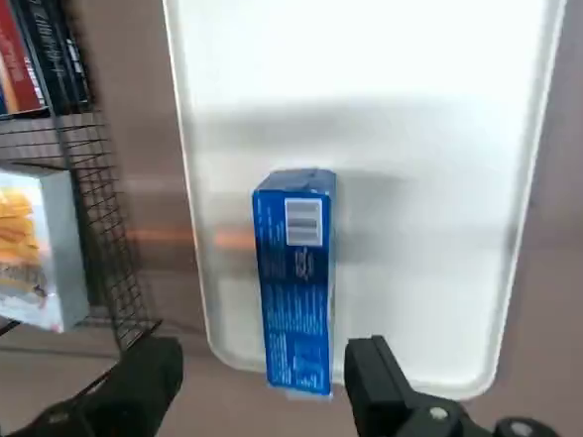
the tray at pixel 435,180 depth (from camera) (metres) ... 0.296
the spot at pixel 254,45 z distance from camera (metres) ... 0.293
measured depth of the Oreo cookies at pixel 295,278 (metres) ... 0.278
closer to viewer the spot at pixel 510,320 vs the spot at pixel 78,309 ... spot at pixel 510,320
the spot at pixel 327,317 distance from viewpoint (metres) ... 0.284
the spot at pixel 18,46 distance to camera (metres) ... 0.273
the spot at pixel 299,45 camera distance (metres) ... 0.286
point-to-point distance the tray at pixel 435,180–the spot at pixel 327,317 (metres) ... 0.133
